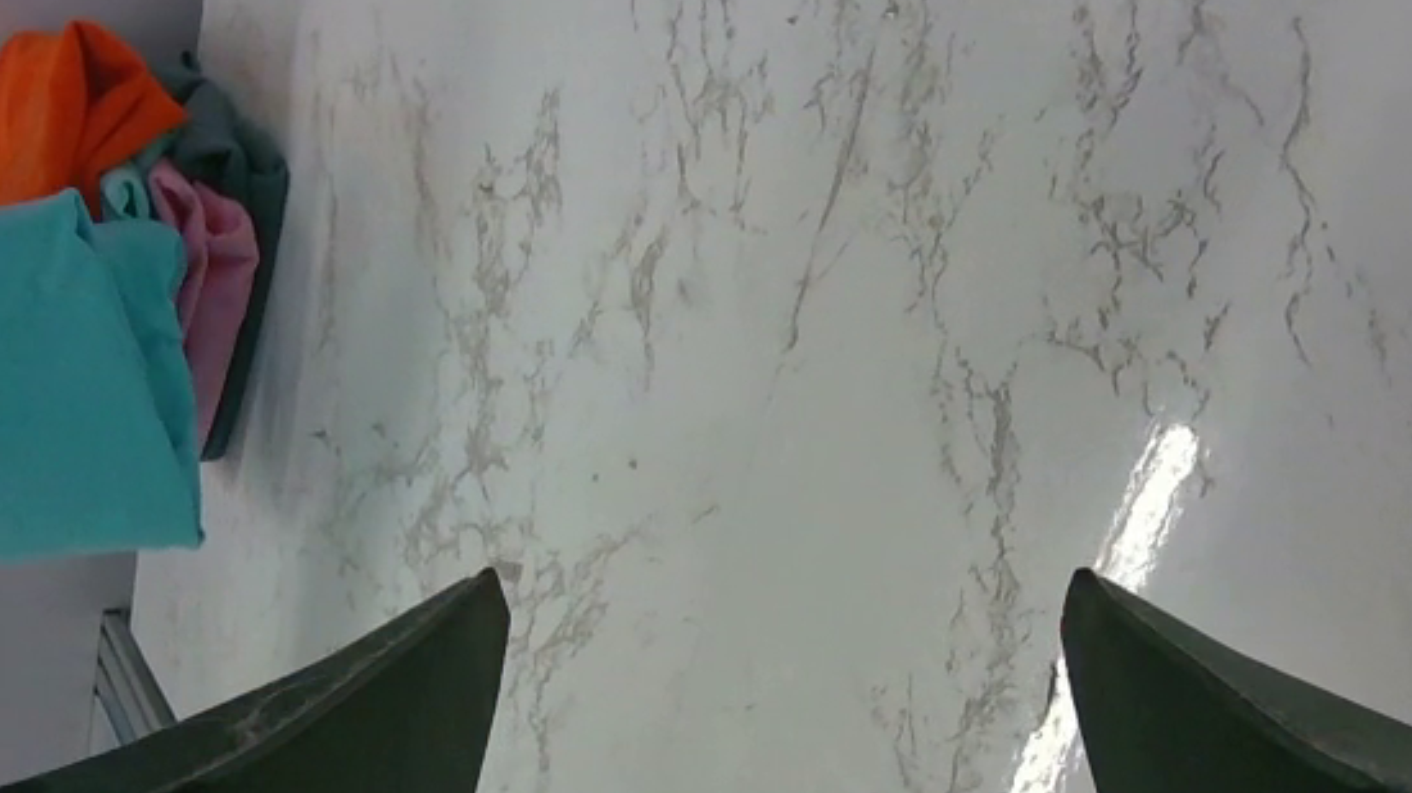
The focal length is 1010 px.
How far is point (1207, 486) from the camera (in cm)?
21.4
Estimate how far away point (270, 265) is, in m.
0.57
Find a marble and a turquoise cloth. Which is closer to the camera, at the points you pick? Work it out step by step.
Marble: pixel (825, 245), depth ≈ 28.7 cm
Turquoise cloth: pixel (88, 460), depth ≈ 47.6 cm
Compare the depths: 28.7 < 47.6
Closer: marble
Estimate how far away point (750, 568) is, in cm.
30.9
